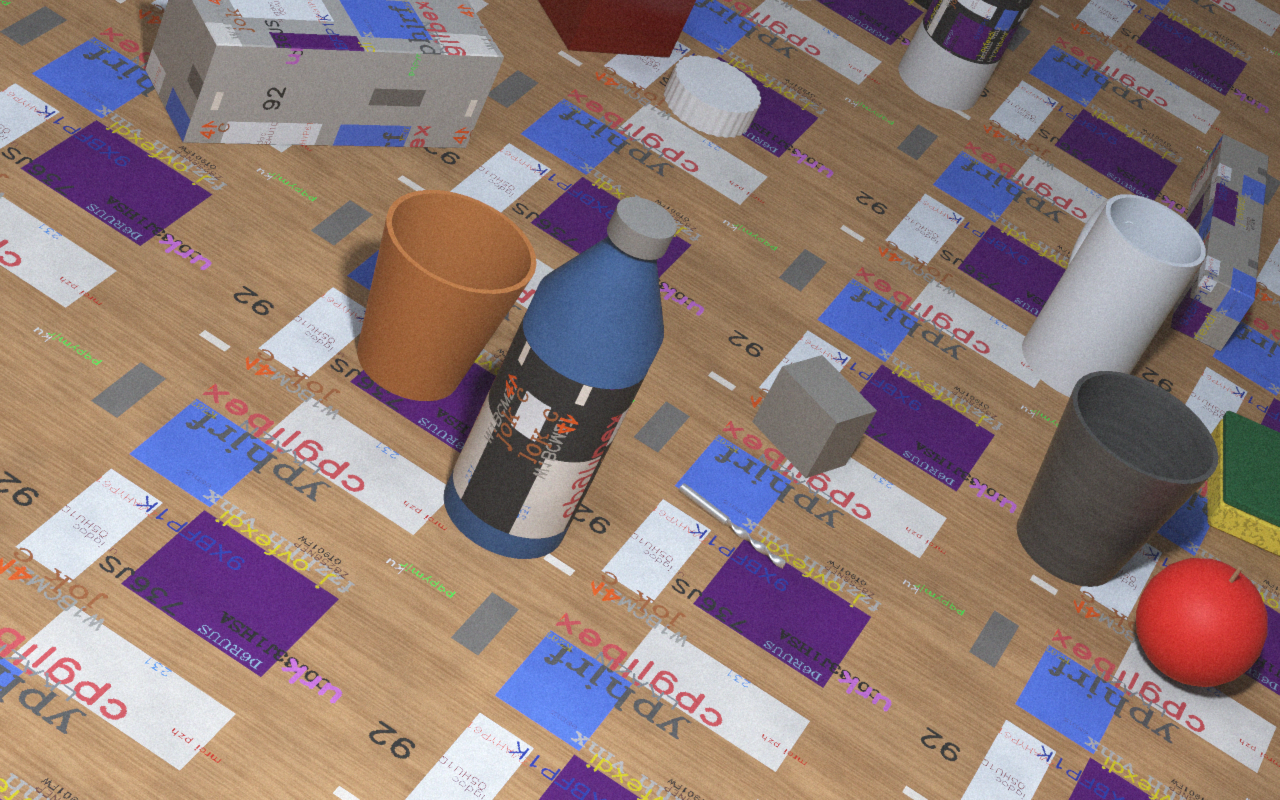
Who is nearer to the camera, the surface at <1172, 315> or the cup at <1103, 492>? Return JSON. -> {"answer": "cup at <1103, 492>"}
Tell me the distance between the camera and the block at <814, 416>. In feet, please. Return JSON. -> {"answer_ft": 4.9}
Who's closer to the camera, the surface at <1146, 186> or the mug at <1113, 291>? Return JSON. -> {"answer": "mug at <1113, 291>"}
